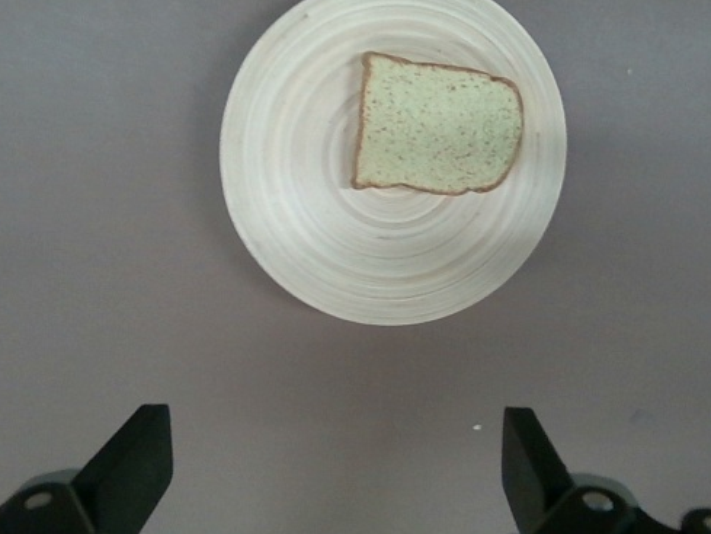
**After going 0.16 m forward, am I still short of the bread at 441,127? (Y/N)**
Y

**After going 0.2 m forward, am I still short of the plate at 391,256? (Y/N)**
Y

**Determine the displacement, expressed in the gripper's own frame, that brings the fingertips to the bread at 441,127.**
Right: 0.069 m, up: 0.120 m, forward: 0.336 m

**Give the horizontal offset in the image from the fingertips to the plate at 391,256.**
Right: 0.028 m

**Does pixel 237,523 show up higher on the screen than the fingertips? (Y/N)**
N

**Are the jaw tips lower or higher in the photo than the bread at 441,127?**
Lower

